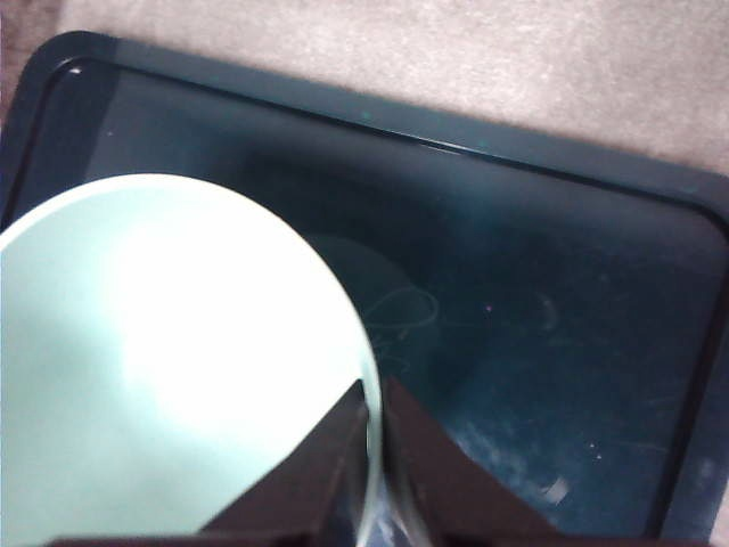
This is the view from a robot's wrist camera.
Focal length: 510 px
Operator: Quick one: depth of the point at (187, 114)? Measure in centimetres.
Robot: It's roughly 18.5 cm from the lens.
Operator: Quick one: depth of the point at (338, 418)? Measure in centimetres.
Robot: It's roughly 10.0 cm from the lens.
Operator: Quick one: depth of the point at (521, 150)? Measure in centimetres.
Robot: It's roughly 15.6 cm from the lens.
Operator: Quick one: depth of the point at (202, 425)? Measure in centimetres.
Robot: It's roughly 17.1 cm from the lens.
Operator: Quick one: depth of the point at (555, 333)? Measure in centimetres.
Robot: It's roughly 15.3 cm from the lens.
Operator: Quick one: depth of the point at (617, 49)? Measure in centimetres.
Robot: It's roughly 15.7 cm from the lens.
